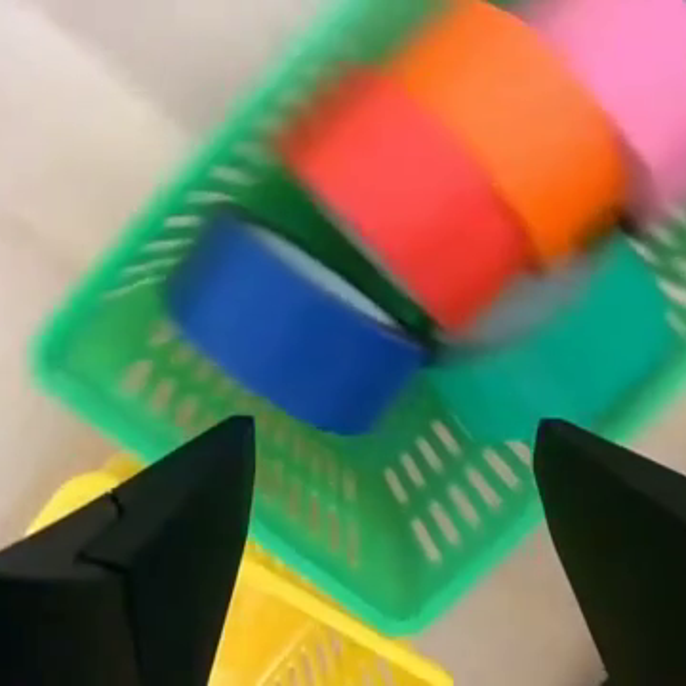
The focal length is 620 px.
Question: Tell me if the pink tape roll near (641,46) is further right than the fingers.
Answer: yep

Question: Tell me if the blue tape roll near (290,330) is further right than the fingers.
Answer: nope

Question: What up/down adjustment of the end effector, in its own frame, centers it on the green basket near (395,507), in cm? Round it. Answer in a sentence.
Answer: You'd move 5 centimeters down.

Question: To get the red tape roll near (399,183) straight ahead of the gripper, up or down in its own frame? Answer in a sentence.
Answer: Move up.

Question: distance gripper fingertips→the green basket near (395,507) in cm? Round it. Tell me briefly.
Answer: Close to 7 centimeters.

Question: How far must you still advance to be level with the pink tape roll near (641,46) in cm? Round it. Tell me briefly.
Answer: About 4 centimeters, forward only.

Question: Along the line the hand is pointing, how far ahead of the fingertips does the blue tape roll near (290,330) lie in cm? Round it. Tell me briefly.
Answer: Around 3 centimeters forward.

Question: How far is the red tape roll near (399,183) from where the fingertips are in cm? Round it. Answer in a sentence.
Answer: I'd put it at 5 centimeters.

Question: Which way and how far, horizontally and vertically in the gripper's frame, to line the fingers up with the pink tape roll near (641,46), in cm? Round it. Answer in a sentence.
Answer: It's 5 centimeters right and 7 centimeters up.

